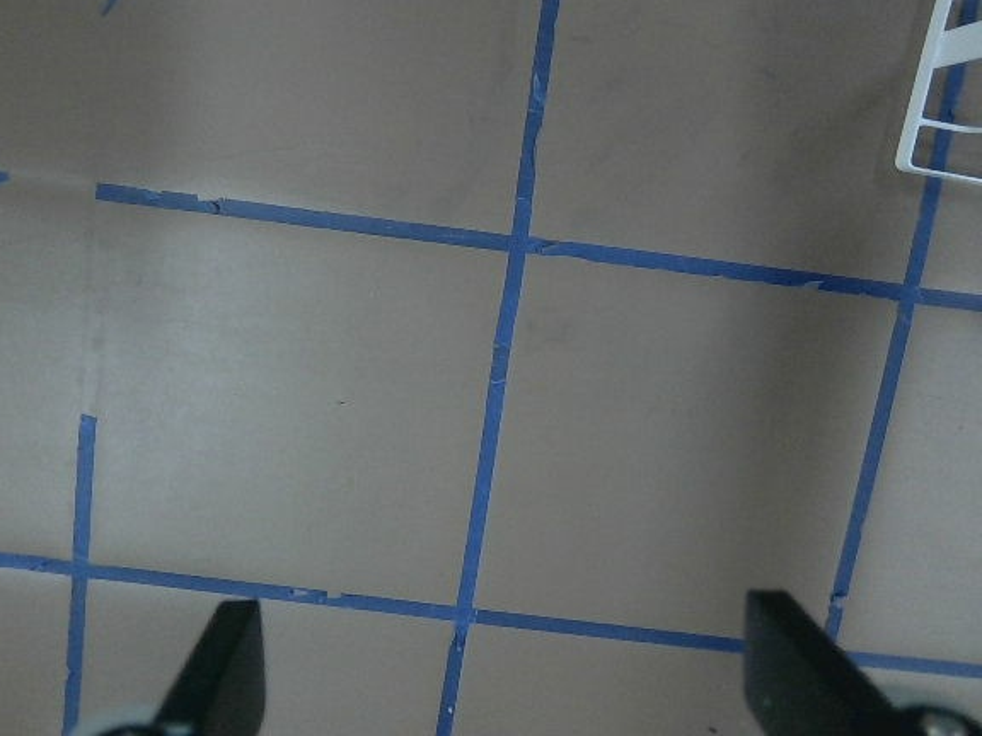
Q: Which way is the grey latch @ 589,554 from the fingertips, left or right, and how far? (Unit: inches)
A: can't see any grey latch
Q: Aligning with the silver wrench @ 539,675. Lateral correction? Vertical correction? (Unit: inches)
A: not in frame
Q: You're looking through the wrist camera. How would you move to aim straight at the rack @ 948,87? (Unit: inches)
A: 11.0 right, then 6.4 up
